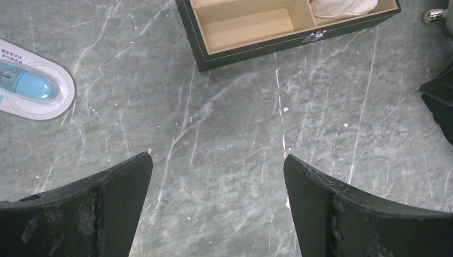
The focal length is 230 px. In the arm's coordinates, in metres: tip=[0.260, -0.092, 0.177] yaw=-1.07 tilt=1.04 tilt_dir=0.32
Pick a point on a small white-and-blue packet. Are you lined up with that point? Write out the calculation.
Small white-and-blue packet: at (32, 85)
Where the gripper would land if lowered vertically: (186, 157)
Error right in the image ≈ -0.172 m
Error up in the image ≈ 0.076 m
Image right, in the arm's axes = (cos(yaw), sin(yaw)) = (cos(-1.07), sin(-1.07)) = (0.480, -0.877)
Image up, in the arm's axes = (-sin(yaw), cos(yaw)) = (0.877, 0.480)
Move = error right × image right + error up × image up = -0.172 × (0.480, -0.877) + 0.076 × (0.877, 0.480) = (-0.016, 0.187) m
Goal = tip + move = (0.260, -0.092) + (-0.016, 0.187) = (0.244, 0.095) m
Length of the move = √((-0.016)² + 0.187²) = 0.188 m
Lined up (within 0.02 m)? 0.188 ≥ 0.02, so no
